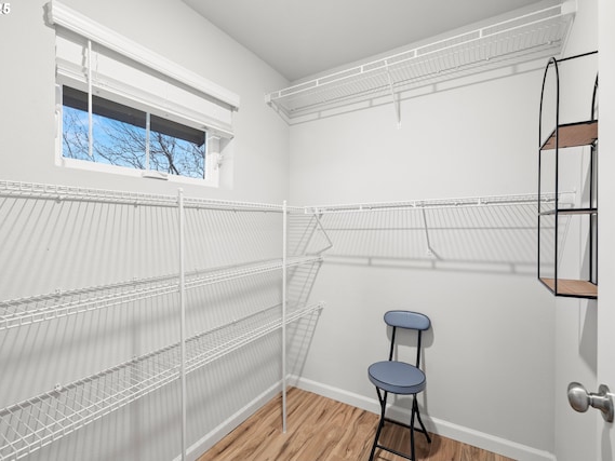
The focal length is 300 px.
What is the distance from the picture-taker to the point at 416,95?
2.06 m

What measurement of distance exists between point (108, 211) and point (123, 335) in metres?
0.60

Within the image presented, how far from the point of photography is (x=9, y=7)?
108 centimetres

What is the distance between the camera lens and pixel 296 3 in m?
1.72

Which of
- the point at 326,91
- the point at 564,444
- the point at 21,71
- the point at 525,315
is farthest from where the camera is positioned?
the point at 326,91

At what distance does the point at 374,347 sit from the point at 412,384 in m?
0.55

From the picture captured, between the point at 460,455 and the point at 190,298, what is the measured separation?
1.88 meters

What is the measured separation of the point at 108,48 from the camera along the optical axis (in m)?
1.37

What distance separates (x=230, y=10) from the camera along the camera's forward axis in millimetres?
1770

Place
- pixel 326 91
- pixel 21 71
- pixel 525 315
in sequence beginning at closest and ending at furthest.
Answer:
1. pixel 21 71
2. pixel 525 315
3. pixel 326 91

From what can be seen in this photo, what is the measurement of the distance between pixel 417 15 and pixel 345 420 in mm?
2712

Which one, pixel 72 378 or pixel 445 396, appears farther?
pixel 445 396

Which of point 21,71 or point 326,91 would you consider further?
point 326,91

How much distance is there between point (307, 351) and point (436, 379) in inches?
39.9

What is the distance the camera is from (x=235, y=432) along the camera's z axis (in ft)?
6.57

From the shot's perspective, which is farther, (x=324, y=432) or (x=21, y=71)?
(x=324, y=432)

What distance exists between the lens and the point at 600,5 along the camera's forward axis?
671 mm

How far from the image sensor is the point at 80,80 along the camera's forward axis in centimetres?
131

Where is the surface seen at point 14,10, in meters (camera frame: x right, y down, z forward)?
(-1.08, -0.81, 1.10)

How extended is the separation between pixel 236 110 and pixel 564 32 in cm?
191

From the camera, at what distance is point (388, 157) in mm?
2172

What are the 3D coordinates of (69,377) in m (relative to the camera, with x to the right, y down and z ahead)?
(-0.99, 0.61, 1.25)

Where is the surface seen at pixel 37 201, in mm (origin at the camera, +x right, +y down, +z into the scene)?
(-1057, -115, 1166)
